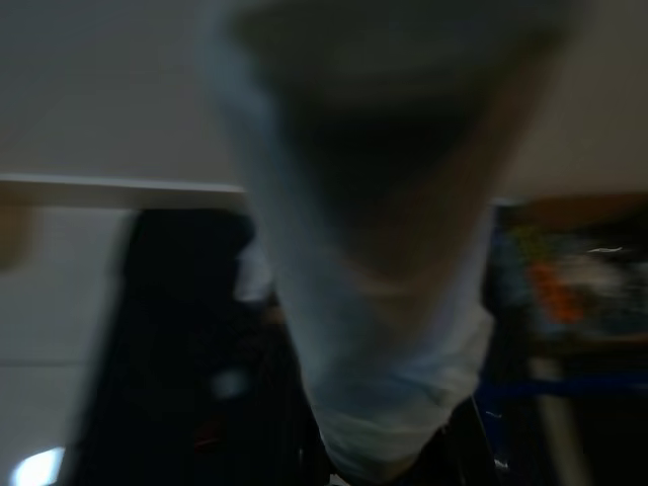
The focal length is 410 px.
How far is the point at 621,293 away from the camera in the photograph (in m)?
0.831

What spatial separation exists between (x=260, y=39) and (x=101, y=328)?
83.5 centimetres

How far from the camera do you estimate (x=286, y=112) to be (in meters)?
0.048

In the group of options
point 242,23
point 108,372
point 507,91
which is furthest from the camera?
point 108,372

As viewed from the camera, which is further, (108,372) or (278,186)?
(108,372)

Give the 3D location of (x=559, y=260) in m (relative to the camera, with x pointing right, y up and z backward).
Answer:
(0.469, -0.041, -0.845)

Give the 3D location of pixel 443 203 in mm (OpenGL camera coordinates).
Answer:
(13, 4, -46)

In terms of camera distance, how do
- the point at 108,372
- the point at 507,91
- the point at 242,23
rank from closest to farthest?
the point at 507,91, the point at 242,23, the point at 108,372

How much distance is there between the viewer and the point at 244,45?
0.088 meters

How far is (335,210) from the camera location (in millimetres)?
49

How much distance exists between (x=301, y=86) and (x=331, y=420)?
0.046 m

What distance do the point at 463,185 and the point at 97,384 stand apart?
858 millimetres

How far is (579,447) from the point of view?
780mm

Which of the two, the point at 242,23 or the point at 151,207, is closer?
the point at 242,23

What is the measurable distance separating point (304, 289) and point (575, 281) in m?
0.925

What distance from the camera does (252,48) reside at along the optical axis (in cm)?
8.1

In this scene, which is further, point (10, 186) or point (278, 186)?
point (10, 186)

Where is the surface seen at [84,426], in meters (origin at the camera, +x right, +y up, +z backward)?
(-0.423, -0.321, -0.708)

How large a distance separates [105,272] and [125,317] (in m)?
0.103

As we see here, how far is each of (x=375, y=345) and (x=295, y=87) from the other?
3.3 cm

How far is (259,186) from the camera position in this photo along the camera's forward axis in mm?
55

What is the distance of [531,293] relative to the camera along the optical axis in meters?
0.826

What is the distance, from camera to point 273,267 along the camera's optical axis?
0.203 feet
